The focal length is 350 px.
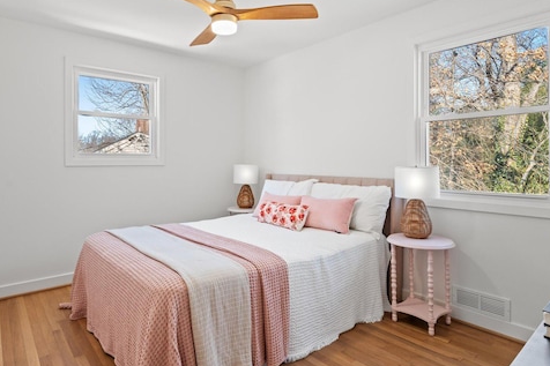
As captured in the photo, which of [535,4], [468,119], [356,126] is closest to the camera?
[535,4]

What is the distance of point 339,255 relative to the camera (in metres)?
2.64

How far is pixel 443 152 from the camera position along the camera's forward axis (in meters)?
3.13

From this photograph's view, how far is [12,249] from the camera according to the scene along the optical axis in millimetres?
3176

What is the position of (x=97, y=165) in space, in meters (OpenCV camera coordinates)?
(-1.96, -0.19, 3.68)

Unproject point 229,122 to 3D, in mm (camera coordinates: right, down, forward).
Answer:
(-660, -856, 4853)

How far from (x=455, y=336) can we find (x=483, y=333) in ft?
0.79

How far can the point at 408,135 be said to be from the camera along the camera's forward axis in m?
3.21

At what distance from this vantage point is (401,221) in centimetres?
296

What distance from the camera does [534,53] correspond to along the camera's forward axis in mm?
2625

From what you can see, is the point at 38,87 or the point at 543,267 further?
the point at 38,87

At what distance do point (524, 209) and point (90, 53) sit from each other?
4.18m

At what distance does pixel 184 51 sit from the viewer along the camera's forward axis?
4108 mm

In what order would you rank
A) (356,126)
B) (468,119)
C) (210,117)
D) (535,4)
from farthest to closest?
1. (210,117)
2. (356,126)
3. (468,119)
4. (535,4)

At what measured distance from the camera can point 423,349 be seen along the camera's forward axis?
2.53 meters

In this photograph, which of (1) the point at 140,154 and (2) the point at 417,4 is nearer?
(2) the point at 417,4

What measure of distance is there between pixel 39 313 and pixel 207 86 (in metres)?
3.16

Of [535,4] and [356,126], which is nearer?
[535,4]

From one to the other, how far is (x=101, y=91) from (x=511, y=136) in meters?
3.95

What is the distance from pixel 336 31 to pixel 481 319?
2.88 meters

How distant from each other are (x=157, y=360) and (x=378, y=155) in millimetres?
2598

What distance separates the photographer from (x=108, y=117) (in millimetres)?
3827

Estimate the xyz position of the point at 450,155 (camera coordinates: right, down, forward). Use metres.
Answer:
(1.48, -0.24, 3.09)
